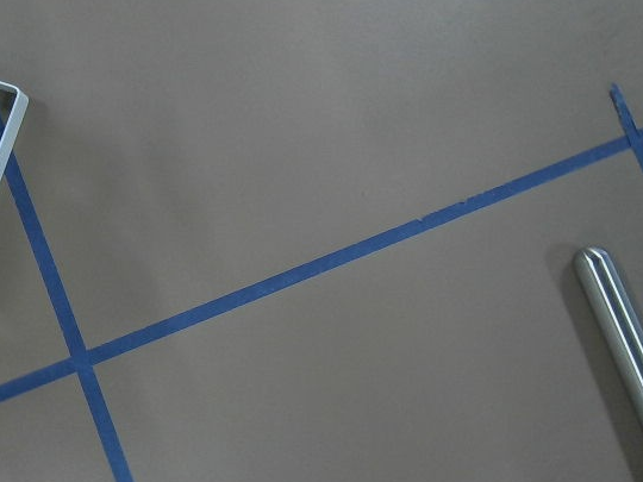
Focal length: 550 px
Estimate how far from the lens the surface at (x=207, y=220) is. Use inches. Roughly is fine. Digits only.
14

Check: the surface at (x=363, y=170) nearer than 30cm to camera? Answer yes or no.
no

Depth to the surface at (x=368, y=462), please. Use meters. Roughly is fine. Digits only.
0.35

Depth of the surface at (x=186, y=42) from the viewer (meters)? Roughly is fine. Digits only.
0.37

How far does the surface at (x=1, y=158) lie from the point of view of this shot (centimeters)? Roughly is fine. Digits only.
35

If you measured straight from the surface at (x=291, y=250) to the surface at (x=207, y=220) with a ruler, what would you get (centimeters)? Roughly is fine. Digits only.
6

